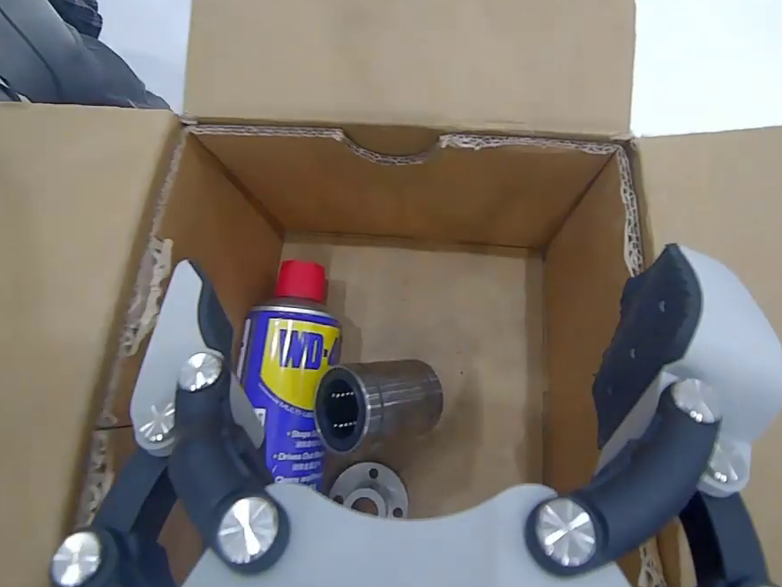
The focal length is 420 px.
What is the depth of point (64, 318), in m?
0.174
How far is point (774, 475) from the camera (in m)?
0.139
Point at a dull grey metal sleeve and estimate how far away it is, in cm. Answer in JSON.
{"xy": [383, 398], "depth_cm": 23.9}
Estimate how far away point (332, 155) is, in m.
0.229
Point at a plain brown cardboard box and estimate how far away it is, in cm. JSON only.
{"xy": [406, 10], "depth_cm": 20.7}
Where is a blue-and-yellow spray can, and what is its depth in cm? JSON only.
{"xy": [290, 363], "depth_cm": 25.4}
